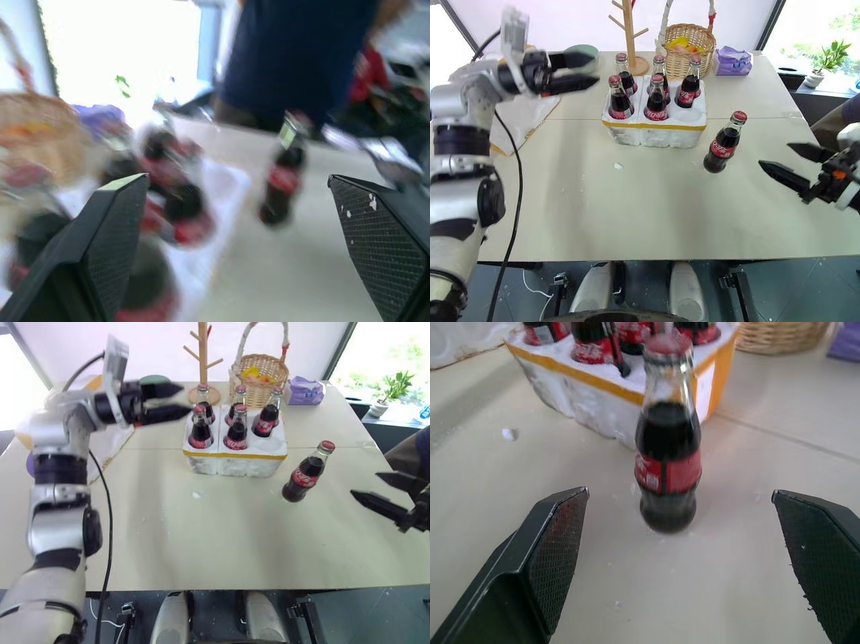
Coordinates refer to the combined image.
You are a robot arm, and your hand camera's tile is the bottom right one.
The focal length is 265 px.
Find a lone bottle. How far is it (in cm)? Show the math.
Position in the image: (667, 453)
Endpoints: (636, 431), (700, 431)
Size in the image = 700 - 636 = 64 px
Actual size: about 4.6 cm
Distance = focal length * actual size / size in the image = 265 * 4.6 / 64 = 19.0 cm
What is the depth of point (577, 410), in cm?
32.6
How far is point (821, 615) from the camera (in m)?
0.071
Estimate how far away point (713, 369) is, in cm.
28.9
